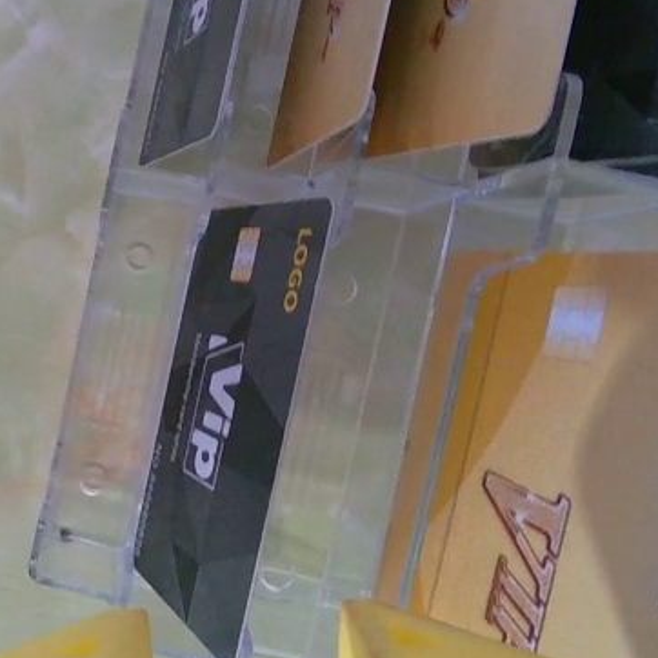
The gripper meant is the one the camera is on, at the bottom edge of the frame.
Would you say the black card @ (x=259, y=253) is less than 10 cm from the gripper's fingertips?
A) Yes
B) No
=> A
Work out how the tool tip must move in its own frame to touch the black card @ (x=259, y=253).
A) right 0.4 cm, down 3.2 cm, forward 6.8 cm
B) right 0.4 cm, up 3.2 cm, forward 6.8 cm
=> B
